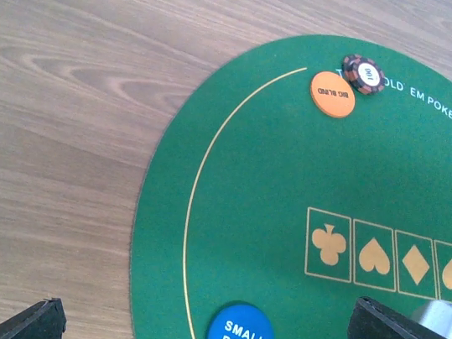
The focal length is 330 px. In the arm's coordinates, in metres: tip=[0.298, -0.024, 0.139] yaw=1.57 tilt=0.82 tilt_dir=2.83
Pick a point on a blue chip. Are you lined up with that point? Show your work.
Blue chip: at (240, 333)
Spot straight below the gripper: (143, 317)
Error right in the image ≈ 0.065 m
Error up in the image ≈ -0.012 m
Image right, in the arm's axes = (cos(yaw), sin(yaw)) = (cos(1.57), sin(1.57)) = (0.001, 1.000)
Image up, in the arm's axes = (-sin(yaw), cos(yaw)) = (-1.000, 0.001)
Move = error right × image right + error up × image up = 0.065 × (0.001, 1.000) + (-0.012) × (-1.000, 0.001) = (0.012, 0.065) m
Goal = tip + move = (0.298, -0.024) + (0.012, 0.065) = (0.310, 0.041) m
Distance to move = √(0.012² + 0.065²) = 0.066 m
Lined up (within 0.02 m)? 0.066 ≥ 0.02, so no
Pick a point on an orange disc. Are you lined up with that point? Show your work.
Orange disc: at (333, 96)
Spot straight below the gripper: (143, 317)
Error right in the image ≈ 0.171 m
Error up in the image ≈ 0.197 m
Image right, in the arm's axes = (cos(yaw), sin(yaw)) = (cos(1.57), sin(1.57)) = (0.001, 1.000)
Image up, in the arm's axes = (-sin(yaw), cos(yaw)) = (-1.000, 0.001)
Move = error right × image right + error up × image up = 0.171 × (0.001, 1.000) + 0.197 × (-1.000, 0.001) = (-0.197, 0.171) m
Goal = tip + move = (0.298, -0.024) + (-0.197, 0.171) = (0.101, 0.147) m
Distance to move = √((-0.197)² + 0.171²) = 0.261 m
Lined up (within 0.02 m)? 0.261 ≥ 0.02, so no
